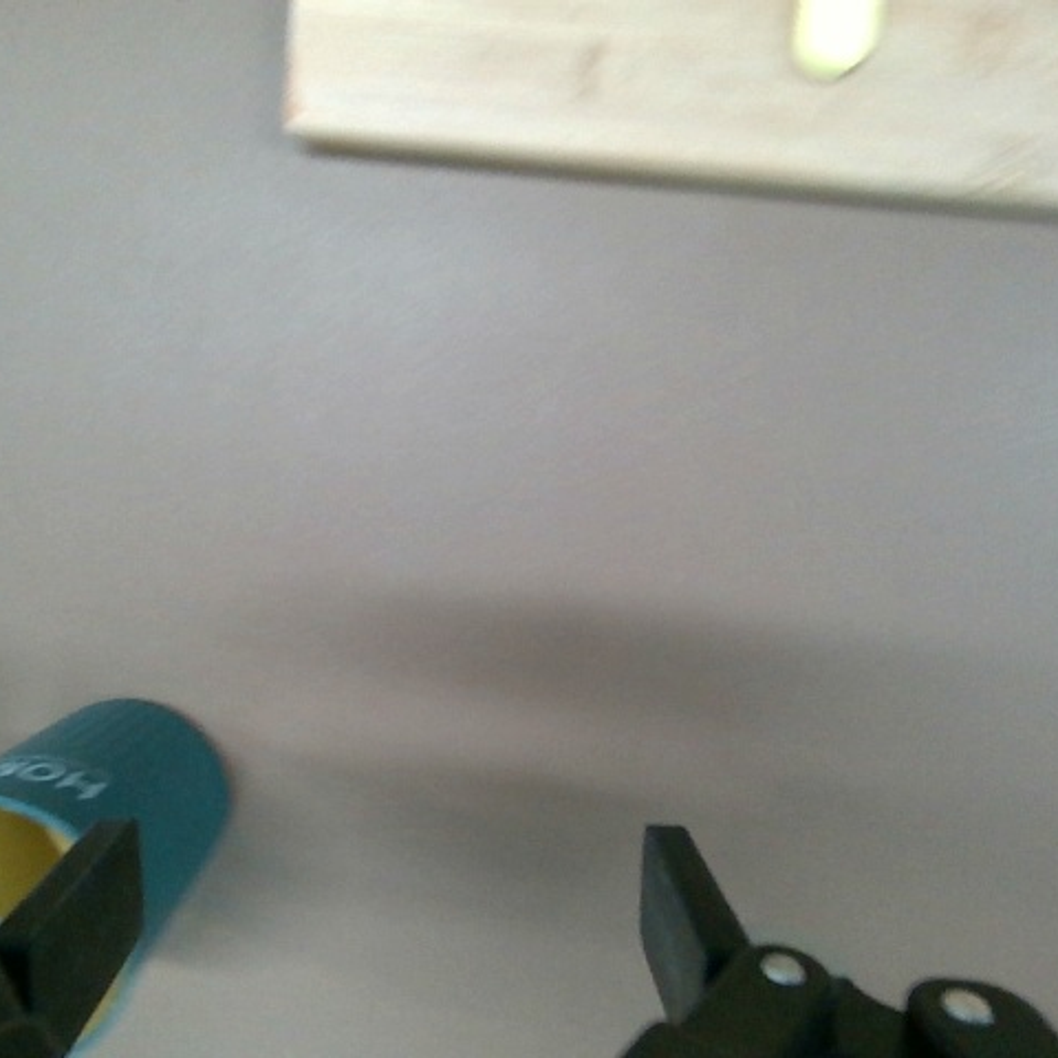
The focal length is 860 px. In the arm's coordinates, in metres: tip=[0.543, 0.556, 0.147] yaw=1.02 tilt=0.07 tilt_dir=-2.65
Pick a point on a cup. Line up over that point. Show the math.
Cup: pixel (113, 783)
Spot straight below the gripper: (449, 662)
Offset right in the image ~ -0.099 m
Offset up in the image ~ -0.023 m
Image right, in the arm's axes = (cos(yaw), sin(yaw)) = (cos(1.02), sin(1.02)) = (0.523, 0.852)
Image up, in the arm's axes = (-sin(yaw), cos(yaw)) = (-0.852, 0.523)
Move = offset right * image right + offset up * image up = -0.099 * (0.523, 0.852) + (-0.023) * (-0.852, 0.523) = (-0.032, -0.096) m
Target = tip + move = (0.543, 0.556) + (-0.032, -0.096) = (0.511, 0.460) m
Distance to move = sqrt((-0.032)**2 + (-0.096)**2) = 0.101 m
Already lined up (within 0.02 m)? 0.101 >= 0.02, so no
